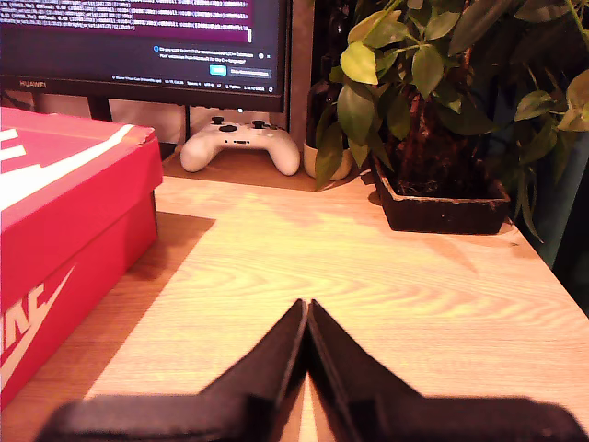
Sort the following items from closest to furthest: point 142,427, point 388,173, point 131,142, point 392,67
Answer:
point 142,427 < point 131,142 < point 392,67 < point 388,173

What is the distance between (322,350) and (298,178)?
1.540 feet

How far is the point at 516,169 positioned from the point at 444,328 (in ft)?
0.715

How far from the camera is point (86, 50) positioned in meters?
0.435

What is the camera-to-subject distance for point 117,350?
292 millimetres

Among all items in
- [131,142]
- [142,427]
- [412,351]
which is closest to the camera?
[142,427]

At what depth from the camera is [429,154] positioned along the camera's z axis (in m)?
0.483

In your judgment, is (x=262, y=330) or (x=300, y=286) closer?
(x=262, y=330)

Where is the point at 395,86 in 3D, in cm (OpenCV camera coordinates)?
(9.4, -13.3, 41.3)

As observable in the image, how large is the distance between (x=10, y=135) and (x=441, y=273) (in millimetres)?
383

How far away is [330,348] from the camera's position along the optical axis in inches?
3.83

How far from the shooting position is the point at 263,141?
0.562 metres

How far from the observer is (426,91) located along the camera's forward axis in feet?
1.171

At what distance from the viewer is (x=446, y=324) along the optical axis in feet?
1.070

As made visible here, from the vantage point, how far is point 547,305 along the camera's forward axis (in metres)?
0.352

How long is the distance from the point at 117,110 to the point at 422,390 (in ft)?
1.815

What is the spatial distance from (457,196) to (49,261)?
0.412 meters

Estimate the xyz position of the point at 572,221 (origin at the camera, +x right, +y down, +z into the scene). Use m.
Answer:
(0.360, 0.001, 0.555)

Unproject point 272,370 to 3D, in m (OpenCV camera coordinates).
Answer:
(-0.006, 0.031, 0.087)

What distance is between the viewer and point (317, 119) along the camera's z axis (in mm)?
529

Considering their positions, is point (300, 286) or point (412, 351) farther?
point (300, 286)

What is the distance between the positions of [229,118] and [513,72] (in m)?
0.360

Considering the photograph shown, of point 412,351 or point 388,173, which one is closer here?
point 412,351
